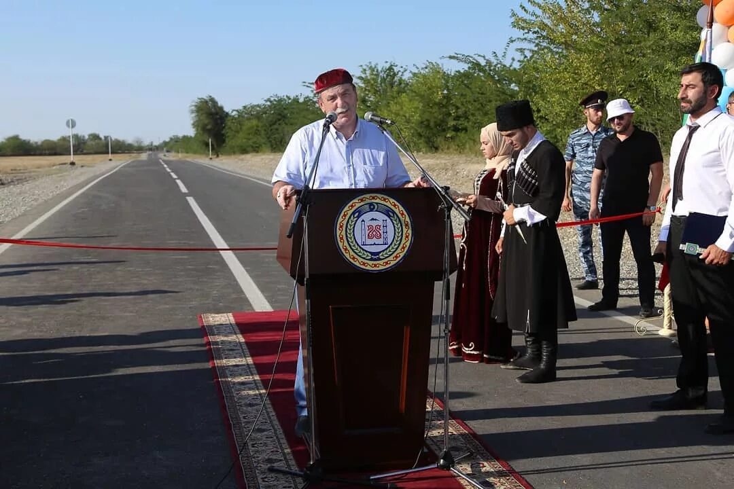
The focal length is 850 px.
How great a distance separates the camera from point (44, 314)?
834 cm

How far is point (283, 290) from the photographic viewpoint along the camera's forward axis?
31.8 feet

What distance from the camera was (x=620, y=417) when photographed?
205 inches

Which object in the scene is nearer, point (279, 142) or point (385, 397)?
point (385, 397)

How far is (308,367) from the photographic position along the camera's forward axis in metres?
4.06

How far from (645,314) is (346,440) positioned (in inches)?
186

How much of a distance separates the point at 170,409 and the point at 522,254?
101 inches

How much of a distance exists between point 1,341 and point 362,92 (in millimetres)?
40297

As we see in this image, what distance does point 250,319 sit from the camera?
312 inches

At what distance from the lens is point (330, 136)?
4586 mm

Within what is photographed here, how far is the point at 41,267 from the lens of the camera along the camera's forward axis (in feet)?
37.4

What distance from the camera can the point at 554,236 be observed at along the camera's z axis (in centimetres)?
596

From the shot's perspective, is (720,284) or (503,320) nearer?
(720,284)

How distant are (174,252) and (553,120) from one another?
41.3 ft

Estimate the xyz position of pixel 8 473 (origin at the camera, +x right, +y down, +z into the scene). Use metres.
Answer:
(-1.81, 1.15, 4.31)

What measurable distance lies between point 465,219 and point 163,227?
13163 millimetres

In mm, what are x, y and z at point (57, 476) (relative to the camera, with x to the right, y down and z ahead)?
(-1548, 1160, 4270)

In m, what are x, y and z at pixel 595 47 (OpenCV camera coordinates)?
(5.51, -4.75, 20.56)

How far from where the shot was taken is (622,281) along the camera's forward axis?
9859mm

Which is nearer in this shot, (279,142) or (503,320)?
(503,320)

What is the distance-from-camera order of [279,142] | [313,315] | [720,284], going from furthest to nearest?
[279,142] → [720,284] → [313,315]

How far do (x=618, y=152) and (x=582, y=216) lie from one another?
141 centimetres

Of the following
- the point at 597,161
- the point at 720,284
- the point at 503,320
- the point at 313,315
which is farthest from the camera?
the point at 597,161
